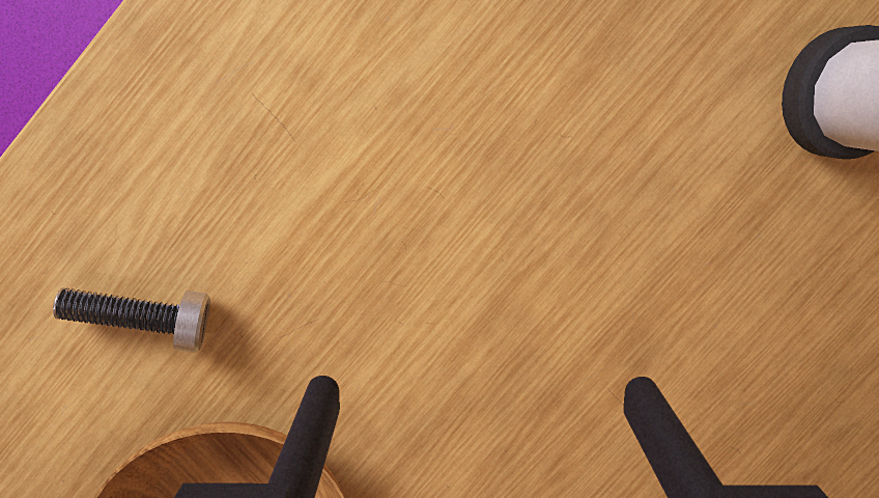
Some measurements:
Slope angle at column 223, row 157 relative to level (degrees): 0
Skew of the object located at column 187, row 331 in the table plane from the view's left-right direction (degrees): 13
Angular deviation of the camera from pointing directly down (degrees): 17
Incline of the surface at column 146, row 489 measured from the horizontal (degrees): 43
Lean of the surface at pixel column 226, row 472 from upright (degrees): 90
